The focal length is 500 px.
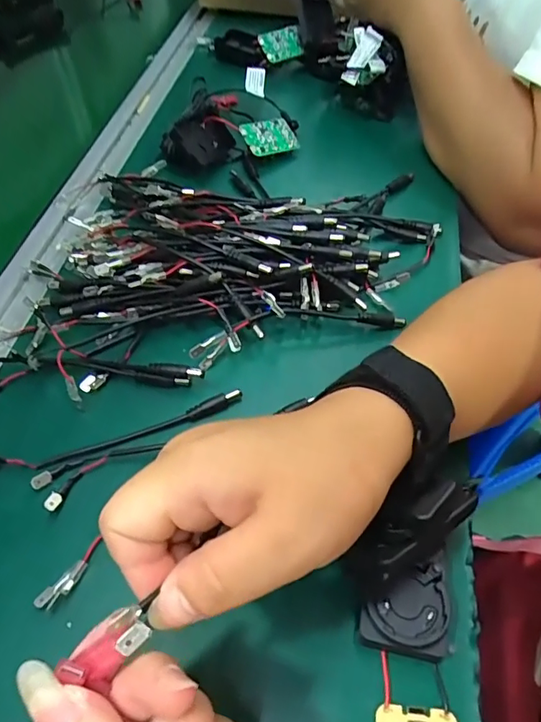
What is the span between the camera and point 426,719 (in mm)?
216

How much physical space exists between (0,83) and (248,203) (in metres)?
1.107

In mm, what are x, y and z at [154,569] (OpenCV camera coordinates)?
(-38, 69, 164)

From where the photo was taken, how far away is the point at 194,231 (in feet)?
1.162

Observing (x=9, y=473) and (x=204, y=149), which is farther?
(x=204, y=149)

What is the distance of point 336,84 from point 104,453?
0.449 metres

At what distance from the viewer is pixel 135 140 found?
1.580ft

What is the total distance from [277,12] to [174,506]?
643 mm

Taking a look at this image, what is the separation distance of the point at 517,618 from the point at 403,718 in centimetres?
16.1

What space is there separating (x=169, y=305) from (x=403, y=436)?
19.4cm

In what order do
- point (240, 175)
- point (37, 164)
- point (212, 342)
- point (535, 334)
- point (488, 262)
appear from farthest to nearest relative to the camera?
point (37, 164) → point (488, 262) → point (240, 175) → point (212, 342) → point (535, 334)

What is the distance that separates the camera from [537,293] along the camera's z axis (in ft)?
0.861

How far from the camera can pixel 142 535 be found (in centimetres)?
15.9

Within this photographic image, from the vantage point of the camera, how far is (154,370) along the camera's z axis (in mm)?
307

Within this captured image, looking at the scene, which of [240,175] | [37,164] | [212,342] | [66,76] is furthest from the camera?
[37,164]

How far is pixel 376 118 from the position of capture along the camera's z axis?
1.665ft

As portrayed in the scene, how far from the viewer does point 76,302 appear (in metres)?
0.336

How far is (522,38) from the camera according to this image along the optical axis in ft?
1.443

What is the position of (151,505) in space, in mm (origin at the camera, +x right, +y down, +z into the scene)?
(-38, 46, 157)

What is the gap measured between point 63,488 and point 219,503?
0.152 m

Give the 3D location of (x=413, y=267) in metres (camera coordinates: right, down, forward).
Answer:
(0.110, -0.072, 0.380)

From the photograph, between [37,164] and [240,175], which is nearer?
[240,175]

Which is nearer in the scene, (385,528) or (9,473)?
(385,528)
